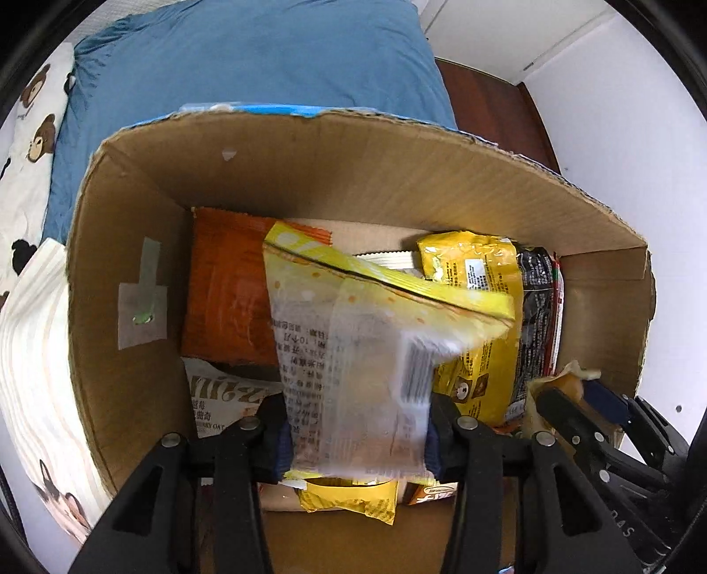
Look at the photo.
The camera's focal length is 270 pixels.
Operator: How far into the scene is the yellow packet @ (353,353), counting from the camera (meters)?
Robot: 0.082 metres
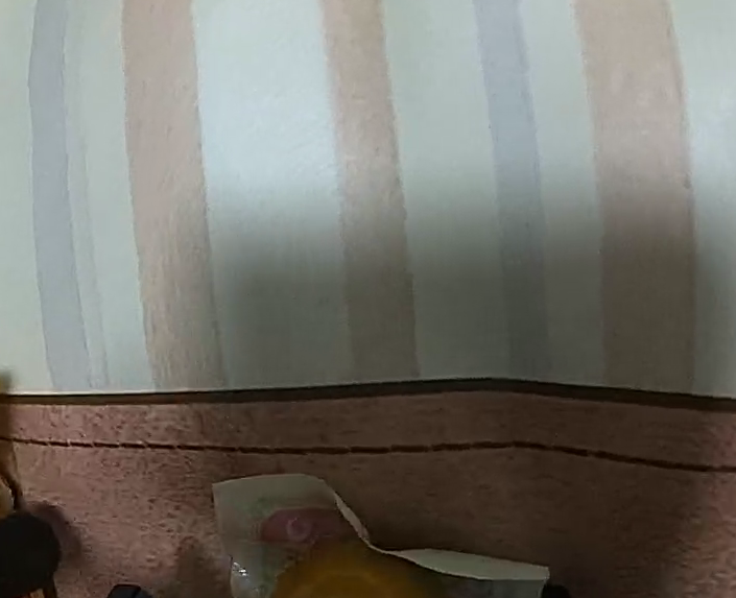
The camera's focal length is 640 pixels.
Operator: How far into the scene is the striped bedcover @ (447,86), counting from the camera (meters)?
Robot: 0.098 metres
